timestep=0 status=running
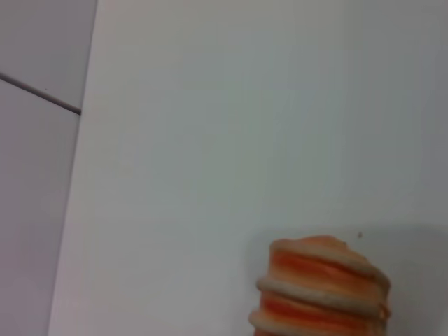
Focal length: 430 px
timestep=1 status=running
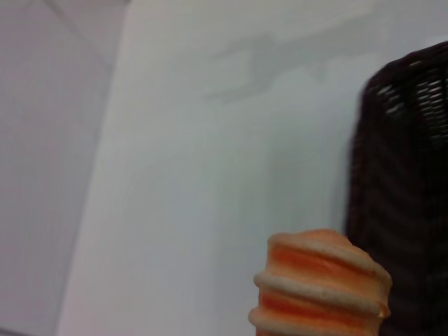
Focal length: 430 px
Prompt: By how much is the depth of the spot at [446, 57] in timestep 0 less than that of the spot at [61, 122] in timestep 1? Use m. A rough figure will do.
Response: 0.33 m

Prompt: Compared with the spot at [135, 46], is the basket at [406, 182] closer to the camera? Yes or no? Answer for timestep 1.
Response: Yes

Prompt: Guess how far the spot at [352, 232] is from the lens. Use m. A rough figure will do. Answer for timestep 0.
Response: Approximately 0.22 m

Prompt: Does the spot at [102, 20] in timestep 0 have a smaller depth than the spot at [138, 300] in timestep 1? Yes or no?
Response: Yes

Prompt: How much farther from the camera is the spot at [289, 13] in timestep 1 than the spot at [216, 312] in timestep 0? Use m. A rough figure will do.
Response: 0.31 m

